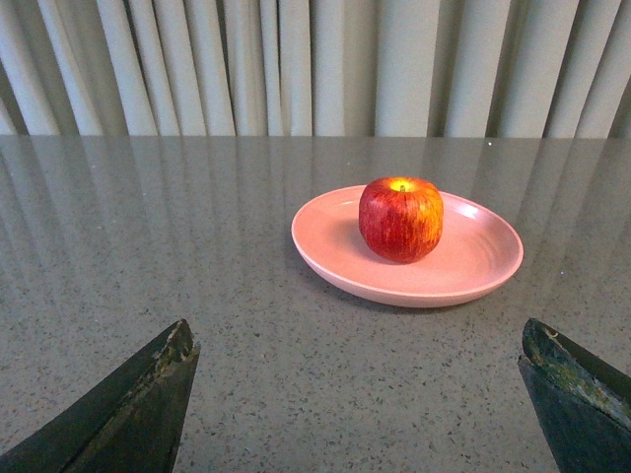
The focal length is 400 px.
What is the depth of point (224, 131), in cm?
71.3
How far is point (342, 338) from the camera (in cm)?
26.1
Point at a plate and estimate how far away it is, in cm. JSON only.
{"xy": [478, 253], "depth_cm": 33.9}
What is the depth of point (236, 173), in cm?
53.9
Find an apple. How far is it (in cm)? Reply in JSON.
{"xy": [401, 211], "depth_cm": 29.5}
